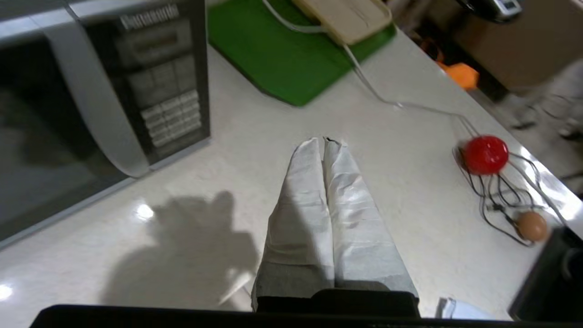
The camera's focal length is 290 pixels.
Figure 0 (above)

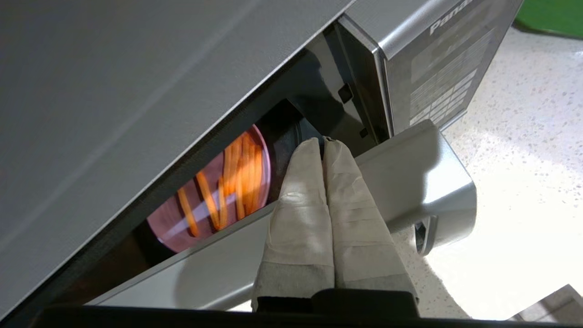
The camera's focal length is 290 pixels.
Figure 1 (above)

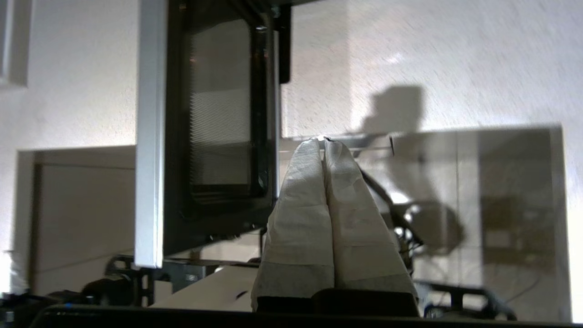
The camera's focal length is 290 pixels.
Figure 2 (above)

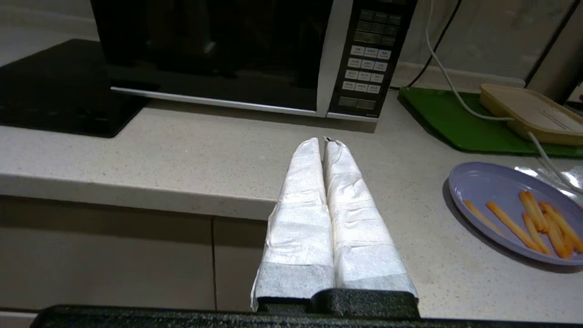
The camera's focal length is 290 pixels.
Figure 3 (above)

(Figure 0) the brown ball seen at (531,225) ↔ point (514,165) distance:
14 cm
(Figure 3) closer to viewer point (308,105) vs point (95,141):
point (95,141)
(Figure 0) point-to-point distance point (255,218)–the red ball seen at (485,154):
43 cm
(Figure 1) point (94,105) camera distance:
17 cm
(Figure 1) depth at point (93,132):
17 cm
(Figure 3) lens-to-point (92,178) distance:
38 cm
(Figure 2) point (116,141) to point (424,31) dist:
65 cm
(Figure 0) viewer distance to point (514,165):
61 cm
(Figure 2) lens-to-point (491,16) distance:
43 cm
